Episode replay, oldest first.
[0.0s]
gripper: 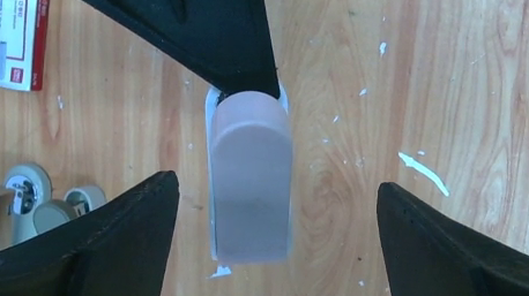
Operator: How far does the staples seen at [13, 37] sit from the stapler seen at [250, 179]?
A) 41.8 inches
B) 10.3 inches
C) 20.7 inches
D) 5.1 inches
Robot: B
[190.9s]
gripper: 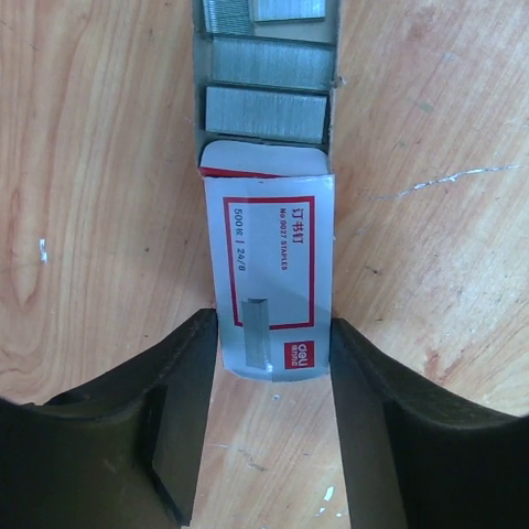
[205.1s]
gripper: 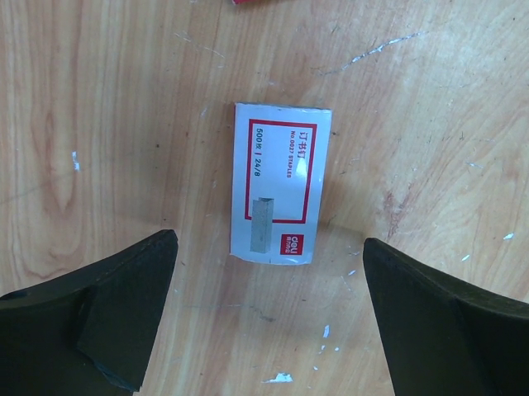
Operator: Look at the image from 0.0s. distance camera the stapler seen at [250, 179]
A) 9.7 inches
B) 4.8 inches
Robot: B
